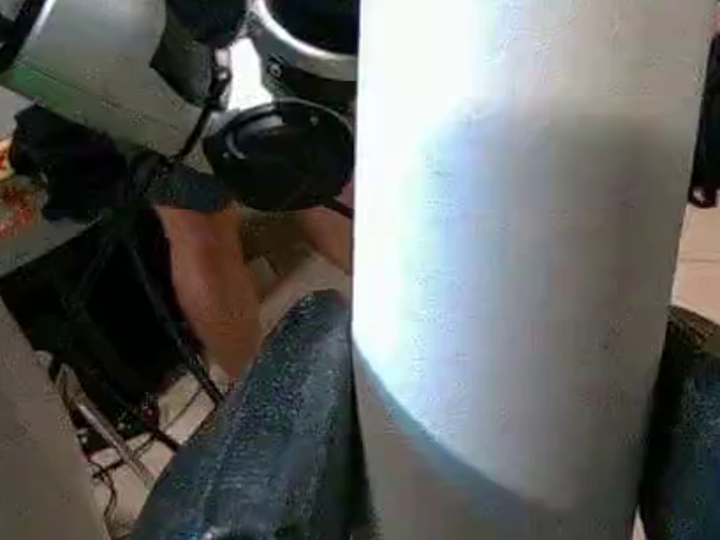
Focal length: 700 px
What's the depth of the leg near (528, 196) in this frame? In centimeters, please.
Answer:
6.8 cm.
What's the z-distance of point (203, 468) from the camera? In centimeters, please.
Answer:
6.8 cm.
Could you check if point (296, 340) is closer to the camera than 20 cm?
Answer:
Yes.
How far back from the lens is point (717, 101)? In centimeters, please.
Answer:
157.1 cm.
How far back from the lens is point (456, 292)? In centimeters, please.
Answer:
7.2 cm.
Point (437, 278): more than 20 cm from the lens or not?
Answer:
No.
What's the camera's distance to point (553, 372)? In centimeters, please.
Answer:
7.3 cm.
Distance of point (435, 46) from the lens? In centimeters, please.
Answer:
6.8 cm.
